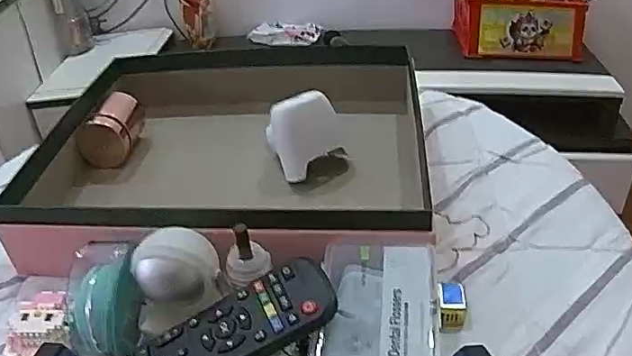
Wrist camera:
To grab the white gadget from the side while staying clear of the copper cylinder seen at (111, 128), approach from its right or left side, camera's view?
right
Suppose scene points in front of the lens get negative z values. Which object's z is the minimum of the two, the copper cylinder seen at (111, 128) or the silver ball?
the copper cylinder
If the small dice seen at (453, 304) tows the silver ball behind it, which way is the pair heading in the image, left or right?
right
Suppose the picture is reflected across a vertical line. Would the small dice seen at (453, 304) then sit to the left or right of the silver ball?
left
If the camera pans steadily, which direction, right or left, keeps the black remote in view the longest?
left
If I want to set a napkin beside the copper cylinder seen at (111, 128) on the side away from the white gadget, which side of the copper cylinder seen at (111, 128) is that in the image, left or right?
left
